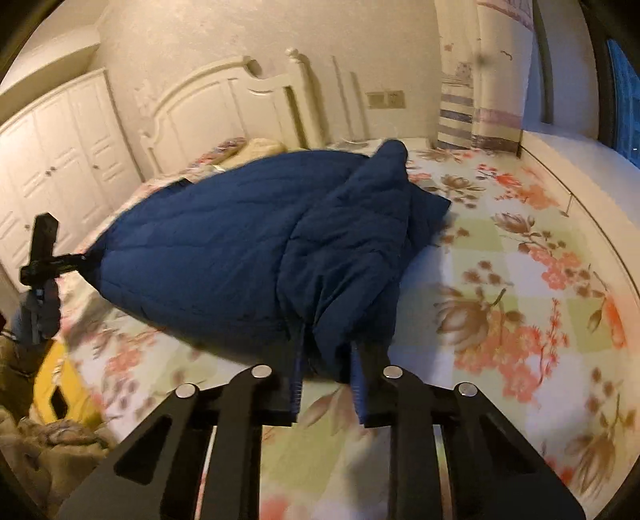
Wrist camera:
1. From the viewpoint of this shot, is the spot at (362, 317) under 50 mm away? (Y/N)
N
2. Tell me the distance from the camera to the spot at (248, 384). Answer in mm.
69 mm
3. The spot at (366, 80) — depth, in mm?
895 mm
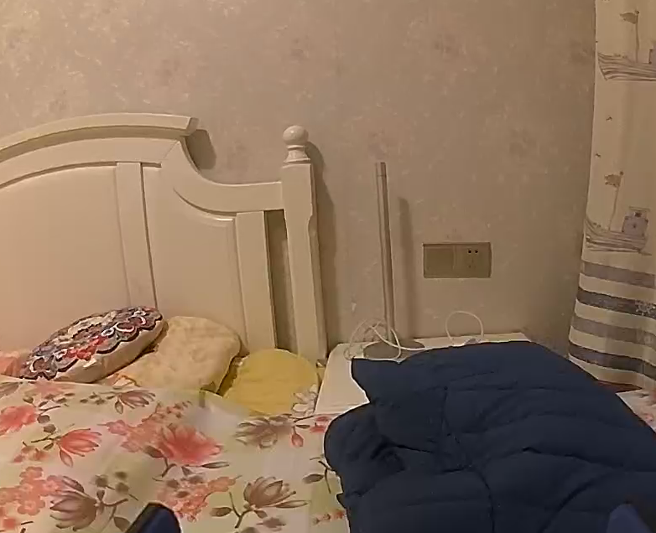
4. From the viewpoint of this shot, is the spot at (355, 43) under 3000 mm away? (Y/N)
Y
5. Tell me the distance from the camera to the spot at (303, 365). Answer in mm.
1196 mm
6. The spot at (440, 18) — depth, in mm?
1201 mm
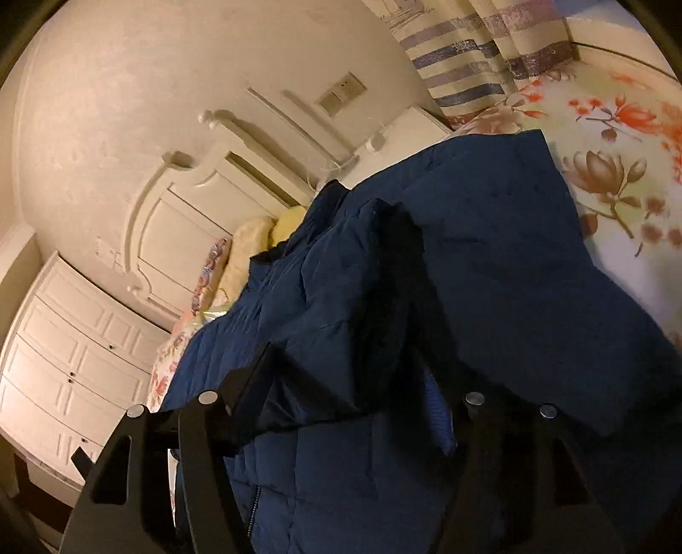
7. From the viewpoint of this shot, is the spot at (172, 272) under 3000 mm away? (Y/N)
Y
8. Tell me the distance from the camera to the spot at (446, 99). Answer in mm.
497 mm
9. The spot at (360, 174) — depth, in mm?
738 mm
